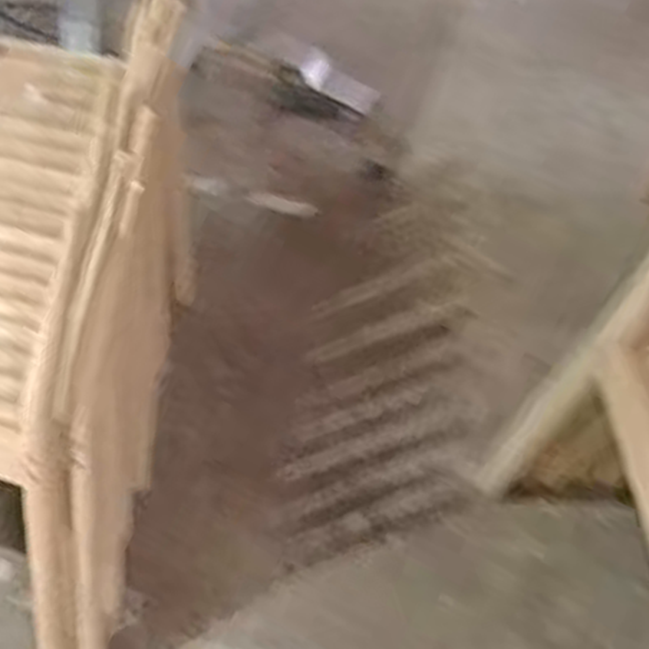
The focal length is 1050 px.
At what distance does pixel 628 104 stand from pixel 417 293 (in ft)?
1.832

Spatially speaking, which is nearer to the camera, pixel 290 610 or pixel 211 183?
pixel 290 610

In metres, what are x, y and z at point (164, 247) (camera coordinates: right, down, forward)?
(-0.230, -0.111, 1.494)

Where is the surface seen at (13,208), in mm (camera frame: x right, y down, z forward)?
(-414, -154, 1366)

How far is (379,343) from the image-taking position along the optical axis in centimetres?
166.2

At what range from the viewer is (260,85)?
193.5cm

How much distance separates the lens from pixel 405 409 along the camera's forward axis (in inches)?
62.81

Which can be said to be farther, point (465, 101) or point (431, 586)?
point (465, 101)

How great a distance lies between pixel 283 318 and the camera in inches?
66.02

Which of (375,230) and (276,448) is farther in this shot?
(375,230)

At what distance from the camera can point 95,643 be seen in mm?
1291

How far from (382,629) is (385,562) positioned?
0.095m

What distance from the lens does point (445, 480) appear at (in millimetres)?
1514

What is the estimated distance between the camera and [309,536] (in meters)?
1.468

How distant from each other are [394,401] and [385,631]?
1.180 ft

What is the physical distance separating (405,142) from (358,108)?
0.377 ft

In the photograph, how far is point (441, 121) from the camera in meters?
1.943

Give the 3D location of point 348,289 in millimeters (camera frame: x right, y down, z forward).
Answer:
(37, -58, 1724)

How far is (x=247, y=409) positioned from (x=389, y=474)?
0.749 ft

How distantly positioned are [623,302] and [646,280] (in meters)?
0.044

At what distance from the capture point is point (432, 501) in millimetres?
1491

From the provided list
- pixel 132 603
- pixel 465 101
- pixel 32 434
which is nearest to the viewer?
pixel 32 434

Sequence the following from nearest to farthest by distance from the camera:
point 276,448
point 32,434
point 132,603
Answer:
point 32,434, point 132,603, point 276,448
